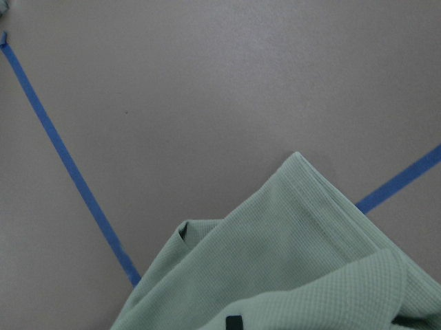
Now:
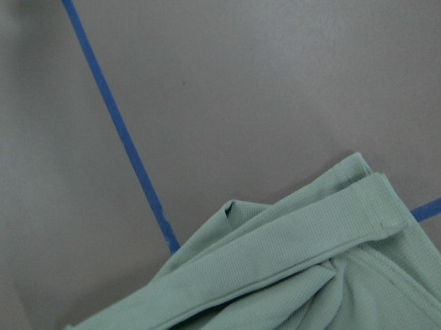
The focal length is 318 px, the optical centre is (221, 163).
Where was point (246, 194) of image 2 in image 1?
[200, 211]
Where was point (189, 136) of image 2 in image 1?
[137, 163]
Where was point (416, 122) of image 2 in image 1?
[348, 114]
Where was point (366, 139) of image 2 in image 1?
[304, 138]
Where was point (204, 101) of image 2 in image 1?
[146, 127]
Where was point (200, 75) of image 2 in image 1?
[139, 102]
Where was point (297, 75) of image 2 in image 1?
[231, 88]
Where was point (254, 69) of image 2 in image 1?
[190, 89]
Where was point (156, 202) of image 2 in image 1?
[112, 235]
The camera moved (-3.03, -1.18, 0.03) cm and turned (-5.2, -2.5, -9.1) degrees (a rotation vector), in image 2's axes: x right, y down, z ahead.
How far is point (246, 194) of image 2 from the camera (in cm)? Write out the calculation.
Match in image 1: (200, 211)
Lens distortion: small
Corrected for the turn = (200, 211) rotated by (5.2, 2.5, 9.1) degrees = (209, 179)
Parallax in x = 209 - 246 = -37 px
Pixels from centre = 209 - 221 = -12 px
Depth = (focal length * move right - pixels from centre * move ahead) / parallax = (318 * (-3.03) - (-12) * 0.03) / (-37) = (-963.54 - (-0.36)) / (-37) = -963.18 / (-37) = 26.0 cm
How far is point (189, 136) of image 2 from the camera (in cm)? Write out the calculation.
Match in image 1: (137, 163)
Lens distortion: small
Corrected for the turn = (137, 163) rotated by (5.2, 2.5, 9.1) degrees = (155, 122)
Parallax in x = 155 - 189 = -34 px
Pixels from centre = 155 - 221 = -66 px
Depth = (focal length * move right - pixels from centre * move ahead) / parallax = (318 * (-3.03) - (-66) * 0.03) / (-34) = (-963.54 - (-1.98)) / (-34) = -961.56 / (-34) = 28.3 cm
